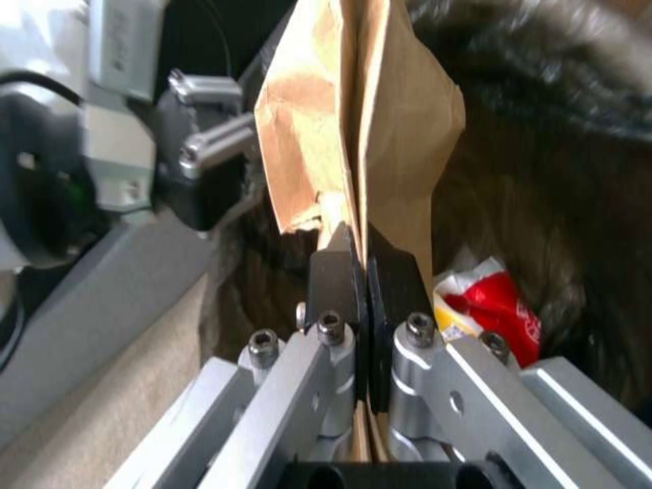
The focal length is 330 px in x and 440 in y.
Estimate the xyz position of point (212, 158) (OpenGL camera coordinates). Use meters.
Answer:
(-0.064, 0.036, -0.187)

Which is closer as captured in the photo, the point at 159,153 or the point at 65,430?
the point at 159,153

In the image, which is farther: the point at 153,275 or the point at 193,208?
the point at 153,275

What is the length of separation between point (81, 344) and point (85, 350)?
20 mm

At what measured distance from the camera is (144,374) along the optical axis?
28.78 inches

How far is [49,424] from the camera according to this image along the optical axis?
31.93 inches

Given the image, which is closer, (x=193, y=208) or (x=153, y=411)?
(x=193, y=208)

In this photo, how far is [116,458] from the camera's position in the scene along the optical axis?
68.9cm

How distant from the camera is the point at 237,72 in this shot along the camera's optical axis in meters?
0.619

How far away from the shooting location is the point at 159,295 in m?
0.713

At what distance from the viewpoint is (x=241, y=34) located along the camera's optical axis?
0.592 metres

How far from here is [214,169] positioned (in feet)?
0.623

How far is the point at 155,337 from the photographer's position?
753 millimetres

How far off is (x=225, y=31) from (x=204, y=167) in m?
0.473

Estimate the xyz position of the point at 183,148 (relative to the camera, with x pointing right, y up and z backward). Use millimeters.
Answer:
(-80, 40, -185)

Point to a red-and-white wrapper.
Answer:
(496, 305)

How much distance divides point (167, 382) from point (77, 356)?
215mm

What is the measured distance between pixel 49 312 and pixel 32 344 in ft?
0.272
